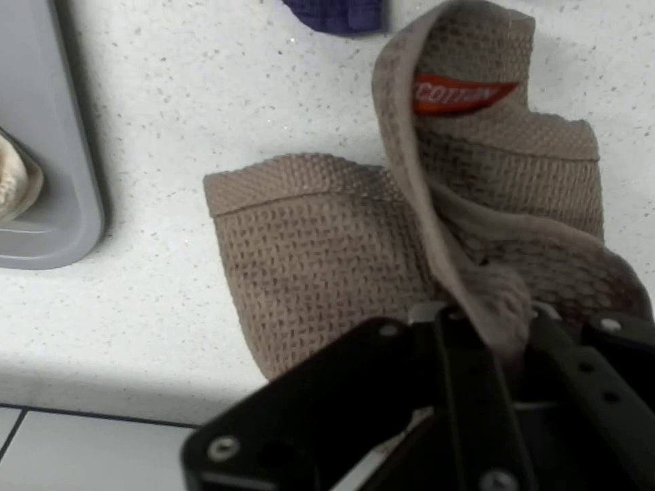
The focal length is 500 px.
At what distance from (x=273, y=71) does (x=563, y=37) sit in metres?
0.151

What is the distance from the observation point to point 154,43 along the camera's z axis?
0.847ft

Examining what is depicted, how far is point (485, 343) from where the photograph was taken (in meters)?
0.112

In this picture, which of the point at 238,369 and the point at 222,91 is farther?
the point at 238,369

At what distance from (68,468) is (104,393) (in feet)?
0.219

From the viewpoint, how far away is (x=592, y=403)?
8.3cm

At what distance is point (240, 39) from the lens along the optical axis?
0.254 m

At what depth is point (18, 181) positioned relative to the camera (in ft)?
0.940

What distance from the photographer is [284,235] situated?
163 mm

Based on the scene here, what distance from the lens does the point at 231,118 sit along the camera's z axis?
0.932 ft

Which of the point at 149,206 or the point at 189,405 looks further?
the point at 189,405

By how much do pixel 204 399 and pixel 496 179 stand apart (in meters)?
0.394

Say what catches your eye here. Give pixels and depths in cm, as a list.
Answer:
- taupe waffle-weave cloth (316, 252): 16.0 cm

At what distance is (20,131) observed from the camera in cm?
29.1

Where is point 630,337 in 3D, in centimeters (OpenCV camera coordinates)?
(6.9, 2.1, 10.8)

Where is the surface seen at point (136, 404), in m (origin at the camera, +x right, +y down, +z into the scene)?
(-0.175, 0.148, 0.483)

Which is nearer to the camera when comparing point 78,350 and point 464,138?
point 464,138

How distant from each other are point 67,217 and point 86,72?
10.0cm
